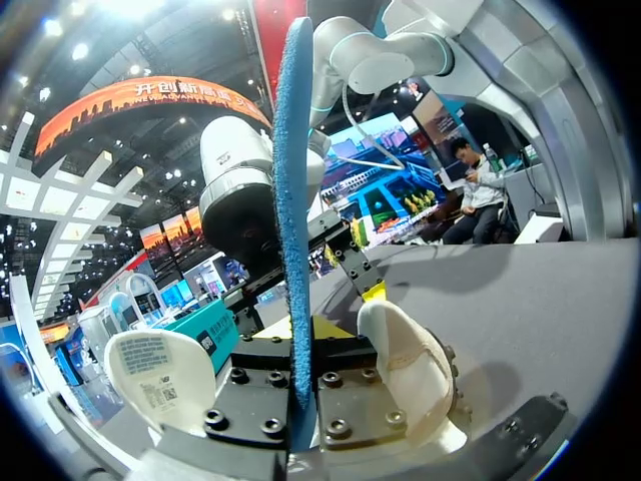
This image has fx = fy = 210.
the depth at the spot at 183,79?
263.8 centimetres
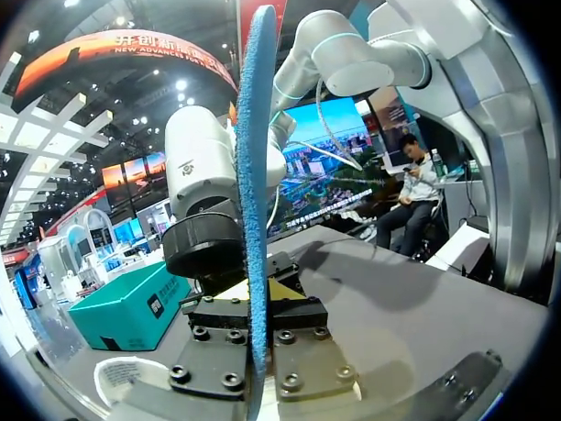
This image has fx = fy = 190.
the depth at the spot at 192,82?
401.7 centimetres
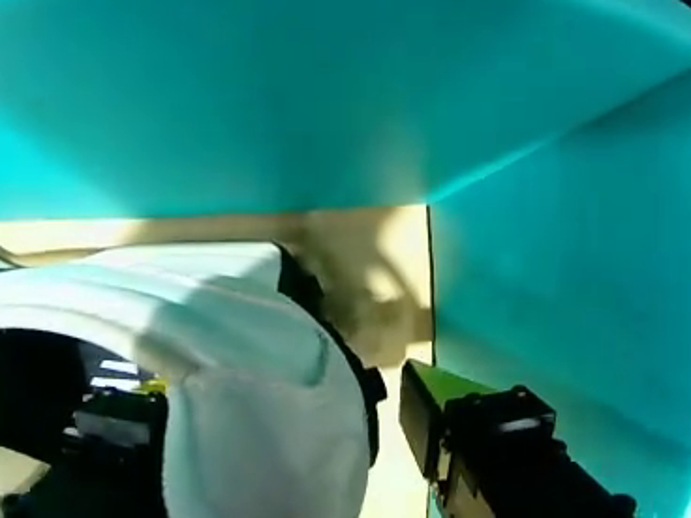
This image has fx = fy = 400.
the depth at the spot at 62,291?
6.8 centimetres
